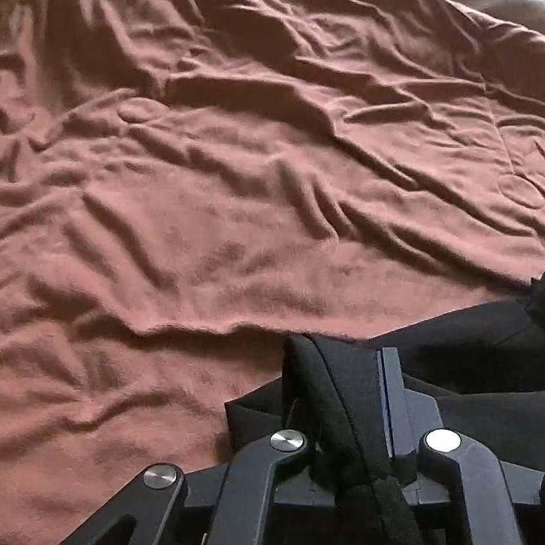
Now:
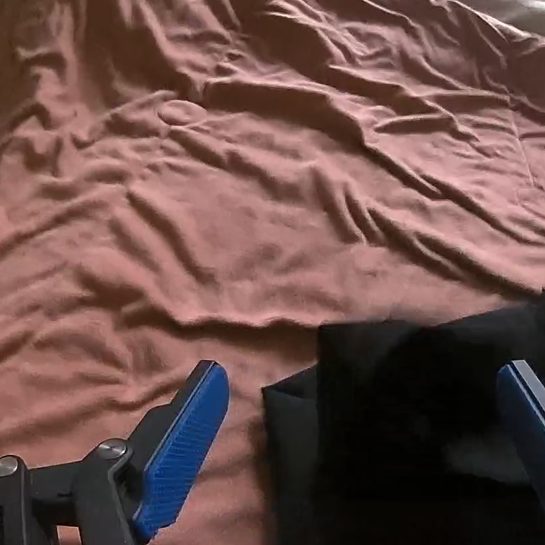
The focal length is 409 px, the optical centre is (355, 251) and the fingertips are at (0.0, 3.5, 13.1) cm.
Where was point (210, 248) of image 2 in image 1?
[170, 250]
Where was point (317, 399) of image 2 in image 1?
[282, 414]
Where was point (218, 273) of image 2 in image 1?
[178, 277]
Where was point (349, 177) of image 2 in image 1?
[318, 170]
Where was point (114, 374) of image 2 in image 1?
[69, 391]
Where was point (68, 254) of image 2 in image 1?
[22, 263]
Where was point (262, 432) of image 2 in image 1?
[227, 450]
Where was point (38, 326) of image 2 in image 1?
out of view
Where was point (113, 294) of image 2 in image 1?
[66, 303]
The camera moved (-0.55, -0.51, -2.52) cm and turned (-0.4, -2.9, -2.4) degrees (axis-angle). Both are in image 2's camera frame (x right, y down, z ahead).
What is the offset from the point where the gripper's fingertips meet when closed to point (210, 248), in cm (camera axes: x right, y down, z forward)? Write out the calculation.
In image 1: (170, 250)
Lens distortion: too large to triangulate
Depth ≈ 28.7 cm
Right of the camera ≈ -10.6 cm
Down from the camera ≈ -0.2 cm
Offset = (right, down, depth) − fingertips = (-10.6, -0.2, 28.7) − (0.0, 3.5, 13.1) = (-10.6, -3.7, 15.6) cm
Between the fingers? no
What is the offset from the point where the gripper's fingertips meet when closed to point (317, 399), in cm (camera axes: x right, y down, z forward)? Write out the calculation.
In image 1: (282, 414)
Lens distortion: too large to triangulate
Depth ≈ 21.6 cm
Right of the camera ≈ -2.1 cm
Down from the camera ≈ 8.2 cm
Offset = (right, down, depth) − fingertips = (-2.1, 8.2, 21.6) − (0.0, 3.5, 13.1) = (-2.1, 4.7, 8.5) cm
Between the fingers? no
